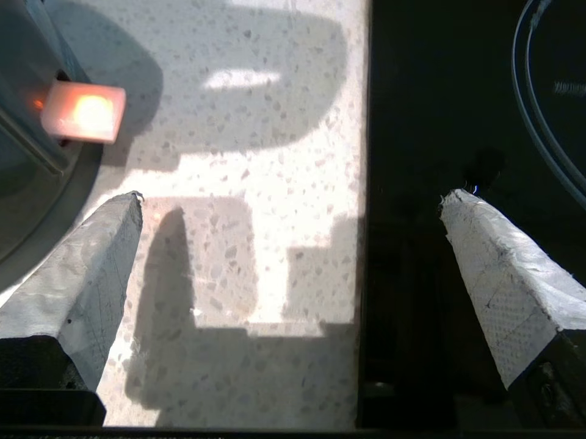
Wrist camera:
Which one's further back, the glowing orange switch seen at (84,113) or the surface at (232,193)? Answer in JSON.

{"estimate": "surface at (232,193)"}

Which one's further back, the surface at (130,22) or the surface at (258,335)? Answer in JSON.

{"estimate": "surface at (130,22)"}

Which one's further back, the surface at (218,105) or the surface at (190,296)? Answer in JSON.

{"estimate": "surface at (218,105)"}

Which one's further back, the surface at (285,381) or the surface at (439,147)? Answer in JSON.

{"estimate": "surface at (439,147)"}

